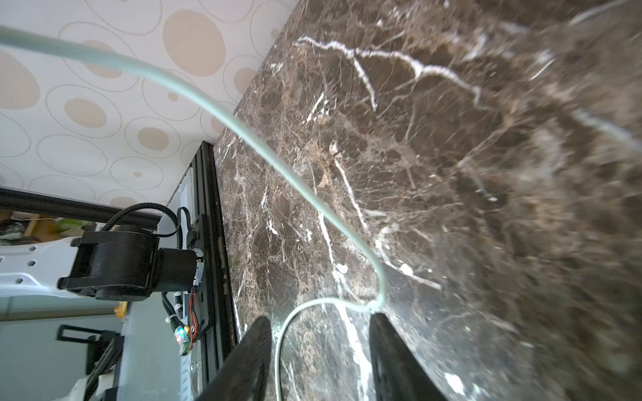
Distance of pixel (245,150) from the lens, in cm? Looks like 39.4 centimetres.
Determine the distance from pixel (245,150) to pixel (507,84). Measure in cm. About 35.3 centimetres apart.
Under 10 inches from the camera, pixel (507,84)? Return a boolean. true
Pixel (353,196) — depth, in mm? Estimated at 213 millimetres.
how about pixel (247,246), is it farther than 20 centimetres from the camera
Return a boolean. true
